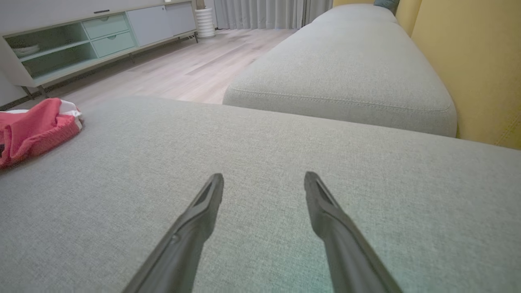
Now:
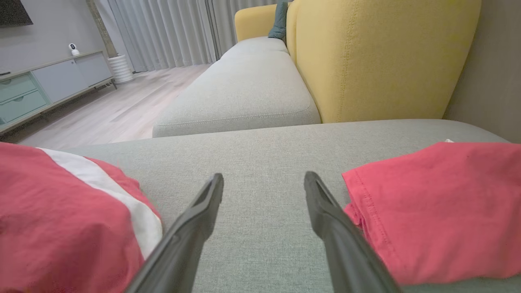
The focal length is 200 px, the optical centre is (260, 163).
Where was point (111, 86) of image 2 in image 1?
[193, 39]
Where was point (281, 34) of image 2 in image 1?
[392, 3]
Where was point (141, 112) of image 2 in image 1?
[215, 70]
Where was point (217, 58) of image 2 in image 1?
[304, 24]
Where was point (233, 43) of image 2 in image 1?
[325, 9]
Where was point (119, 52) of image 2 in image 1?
[206, 5]
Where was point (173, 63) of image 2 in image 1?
[256, 24]
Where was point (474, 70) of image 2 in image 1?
out of view
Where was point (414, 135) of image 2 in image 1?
out of view
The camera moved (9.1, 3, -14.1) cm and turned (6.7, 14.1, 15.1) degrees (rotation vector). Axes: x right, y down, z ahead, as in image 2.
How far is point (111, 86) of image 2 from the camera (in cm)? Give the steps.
In image 1: (193, 39)
Lens distortion: small
Without the rotation = (193, 39) rotated by (-6.7, -14.1, -15.1) degrees = (108, 84)
Disparity in x = 108 − 111 = -3 px, too small to triangulate
Estimated depth ≈ 293.6 cm
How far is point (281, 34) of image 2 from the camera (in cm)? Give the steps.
In image 1: (392, 3)
Lens distortion: too large to triangulate
Estimated depth ≈ 208.0 cm
